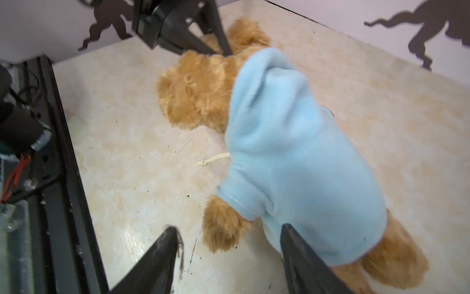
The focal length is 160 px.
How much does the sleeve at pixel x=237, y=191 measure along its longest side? close to 4.1cm
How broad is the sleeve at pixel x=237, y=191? Probably around 2.4cm.
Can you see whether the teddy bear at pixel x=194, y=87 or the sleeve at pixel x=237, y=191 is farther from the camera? I think the teddy bear.
